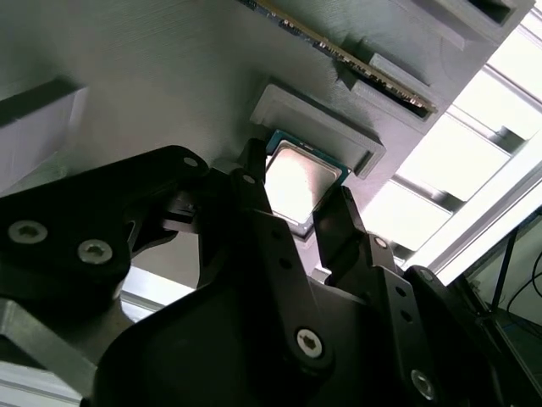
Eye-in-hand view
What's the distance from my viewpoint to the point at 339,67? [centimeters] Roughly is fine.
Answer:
14
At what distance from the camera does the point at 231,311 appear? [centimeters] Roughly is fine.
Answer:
7
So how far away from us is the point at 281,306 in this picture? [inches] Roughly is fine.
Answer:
3
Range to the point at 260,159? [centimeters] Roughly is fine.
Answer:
13
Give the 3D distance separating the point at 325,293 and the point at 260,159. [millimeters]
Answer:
65
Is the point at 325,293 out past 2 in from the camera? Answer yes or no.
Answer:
yes
